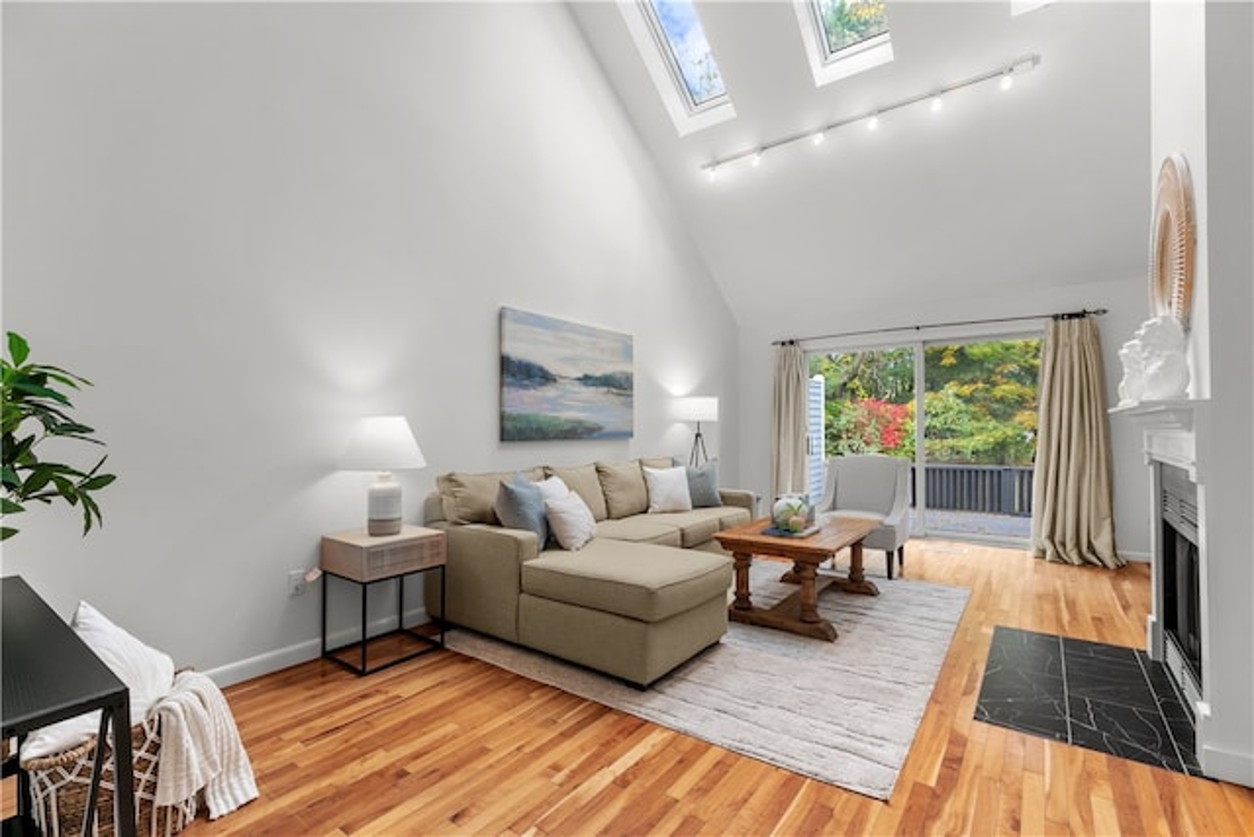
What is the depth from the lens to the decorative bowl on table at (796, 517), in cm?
348.7
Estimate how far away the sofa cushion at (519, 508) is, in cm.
319.5
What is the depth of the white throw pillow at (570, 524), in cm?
324.2
